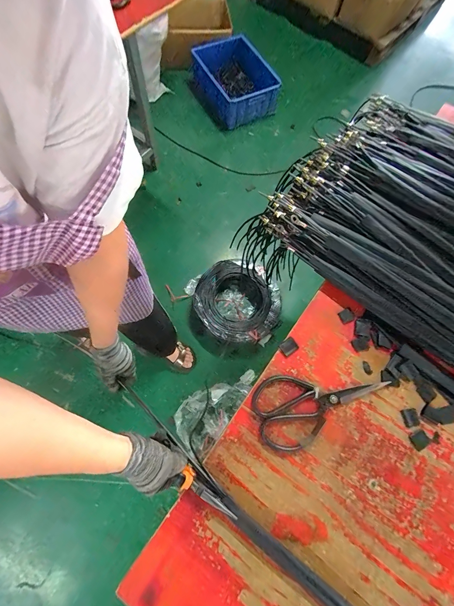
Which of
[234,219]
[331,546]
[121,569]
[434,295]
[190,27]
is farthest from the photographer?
[190,27]

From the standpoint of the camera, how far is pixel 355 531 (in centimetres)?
40.7

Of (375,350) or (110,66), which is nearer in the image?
(110,66)

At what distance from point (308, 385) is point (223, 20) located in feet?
7.589

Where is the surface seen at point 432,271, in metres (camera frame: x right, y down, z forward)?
(0.377, -0.057, 0.507)

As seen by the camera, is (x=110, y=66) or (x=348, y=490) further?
(x=348, y=490)

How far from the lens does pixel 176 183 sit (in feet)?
5.110

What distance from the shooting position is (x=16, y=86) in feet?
0.515

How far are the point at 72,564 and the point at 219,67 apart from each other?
266.2 cm

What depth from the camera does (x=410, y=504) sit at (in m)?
0.423

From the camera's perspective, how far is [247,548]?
1.277 feet

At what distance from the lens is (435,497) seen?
42.8cm

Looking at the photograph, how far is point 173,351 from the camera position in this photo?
3.725 feet

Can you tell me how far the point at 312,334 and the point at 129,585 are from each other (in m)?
0.452

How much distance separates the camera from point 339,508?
16.27 inches

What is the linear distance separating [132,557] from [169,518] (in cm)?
83.2

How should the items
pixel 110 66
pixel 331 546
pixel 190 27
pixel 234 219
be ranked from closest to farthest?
pixel 110 66 → pixel 331 546 → pixel 234 219 → pixel 190 27

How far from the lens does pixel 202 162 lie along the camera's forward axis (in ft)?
5.242

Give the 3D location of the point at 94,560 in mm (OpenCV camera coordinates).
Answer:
(-456, 886, 952)

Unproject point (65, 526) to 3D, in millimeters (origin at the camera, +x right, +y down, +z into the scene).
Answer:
(-578, 798, 990)

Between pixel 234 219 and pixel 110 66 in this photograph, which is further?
pixel 234 219

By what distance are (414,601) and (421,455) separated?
0.615ft

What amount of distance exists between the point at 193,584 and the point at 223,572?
0.043 metres
